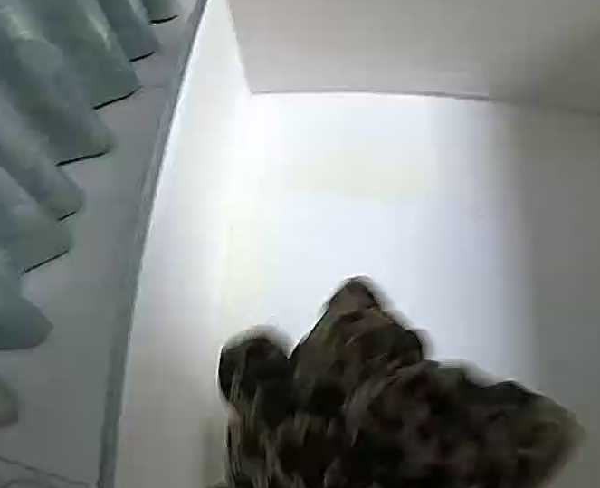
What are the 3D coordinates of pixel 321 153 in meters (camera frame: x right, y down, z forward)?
(0.010, -0.047, 0.283)

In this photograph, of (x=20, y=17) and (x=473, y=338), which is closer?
(x=473, y=338)

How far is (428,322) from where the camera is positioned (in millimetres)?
238

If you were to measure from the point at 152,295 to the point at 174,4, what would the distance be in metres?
1.15

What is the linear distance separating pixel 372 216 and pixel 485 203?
0.185ft

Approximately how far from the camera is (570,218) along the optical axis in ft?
0.84

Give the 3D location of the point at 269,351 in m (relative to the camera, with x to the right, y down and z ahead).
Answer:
(-0.006, 0.022, 0.113)

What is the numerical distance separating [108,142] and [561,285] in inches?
36.39

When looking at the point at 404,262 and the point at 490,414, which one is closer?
the point at 490,414

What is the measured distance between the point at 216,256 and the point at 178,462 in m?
0.10

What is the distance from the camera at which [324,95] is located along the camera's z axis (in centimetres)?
30.0

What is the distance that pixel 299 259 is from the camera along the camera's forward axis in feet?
0.84

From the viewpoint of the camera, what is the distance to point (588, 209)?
25.8cm

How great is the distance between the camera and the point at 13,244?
827 mm

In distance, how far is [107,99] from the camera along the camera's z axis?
1.02m

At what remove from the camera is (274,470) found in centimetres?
9.5

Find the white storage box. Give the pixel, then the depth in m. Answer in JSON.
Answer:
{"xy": [432, 25], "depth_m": 0.251}

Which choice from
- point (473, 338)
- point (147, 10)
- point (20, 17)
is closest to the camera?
point (473, 338)
